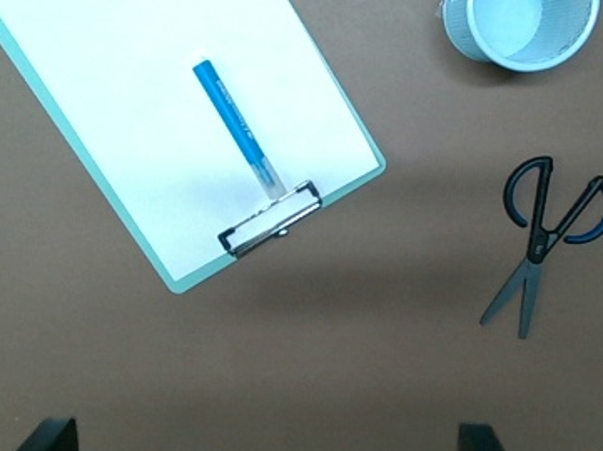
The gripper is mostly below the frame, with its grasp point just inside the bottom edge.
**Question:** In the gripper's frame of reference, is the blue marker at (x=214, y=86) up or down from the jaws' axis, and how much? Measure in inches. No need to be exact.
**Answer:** up: 4 inches

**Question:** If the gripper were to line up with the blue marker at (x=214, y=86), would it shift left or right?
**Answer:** left

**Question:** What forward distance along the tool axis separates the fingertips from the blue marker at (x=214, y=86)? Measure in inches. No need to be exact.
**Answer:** 15 inches

